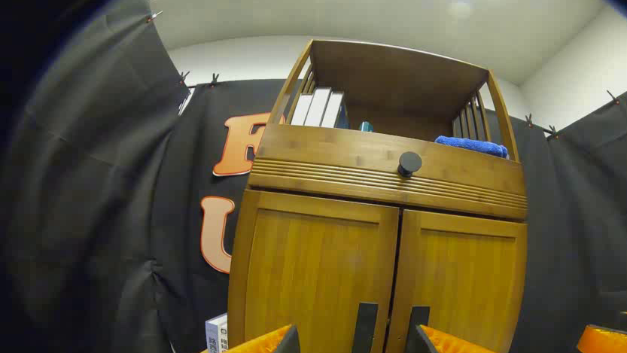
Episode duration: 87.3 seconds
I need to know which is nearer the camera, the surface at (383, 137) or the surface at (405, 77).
the surface at (383, 137)
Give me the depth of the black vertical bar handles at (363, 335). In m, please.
0.278 m
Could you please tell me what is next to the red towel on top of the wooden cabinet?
The towel is actually blue.
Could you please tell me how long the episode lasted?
The episode lasted 87.3 seconds.
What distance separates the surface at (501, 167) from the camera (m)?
0.363 m
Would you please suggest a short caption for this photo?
Wooden cabinet before black curtains
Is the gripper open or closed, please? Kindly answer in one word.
Open
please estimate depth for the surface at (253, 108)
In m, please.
0.975 m
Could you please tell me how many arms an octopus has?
An octopus has eight arms.
